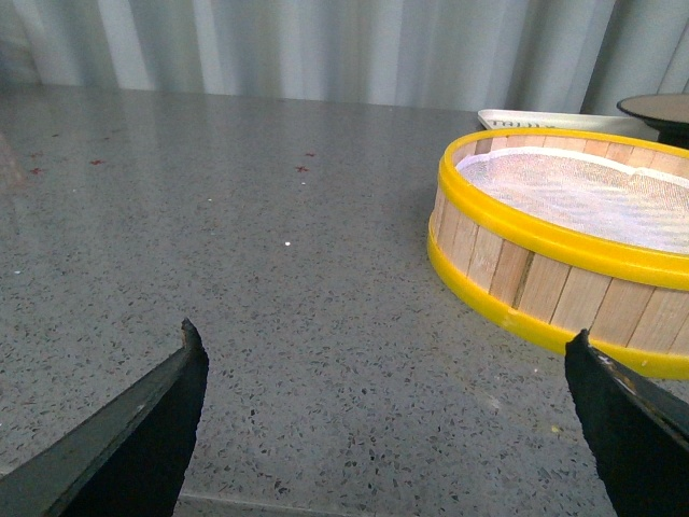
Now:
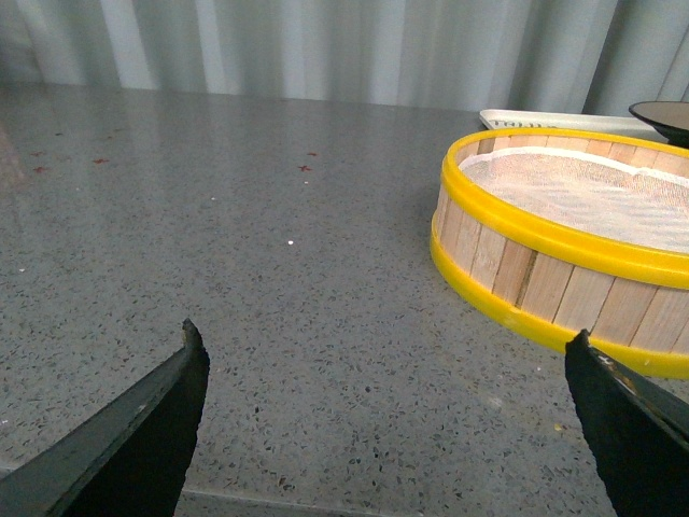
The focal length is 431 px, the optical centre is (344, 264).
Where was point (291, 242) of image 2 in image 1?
[288, 244]
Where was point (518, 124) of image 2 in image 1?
[516, 124]
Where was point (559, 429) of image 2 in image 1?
[556, 430]
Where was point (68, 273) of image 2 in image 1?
[64, 275]
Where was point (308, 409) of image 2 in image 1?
[304, 412]
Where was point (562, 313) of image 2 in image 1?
[559, 314]
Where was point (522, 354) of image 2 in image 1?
[519, 355]
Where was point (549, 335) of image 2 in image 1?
[546, 336]
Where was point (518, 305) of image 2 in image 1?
[515, 306]
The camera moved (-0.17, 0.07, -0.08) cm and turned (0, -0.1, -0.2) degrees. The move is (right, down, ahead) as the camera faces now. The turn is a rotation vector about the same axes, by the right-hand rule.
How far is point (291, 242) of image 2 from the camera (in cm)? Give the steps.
In image 1: (288, 244)
Lens distortion: small
Corrected for the turn = (288, 244) rotated by (0, 0.1, 0.2) degrees = (289, 244)
Parallax in x = 289 − 291 = -2 px, too small to triangulate
Depth by eye ≈ 32.0 cm
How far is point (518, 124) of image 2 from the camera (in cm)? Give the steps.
In image 1: (516, 124)
Lens distortion: small
Corrected for the turn = (516, 124) rotated by (0, 0.1, 0.2) degrees = (517, 125)
Parallax in x = 517 − 518 = -1 px, too small to triangulate
Depth by eye ≈ 64.5 cm
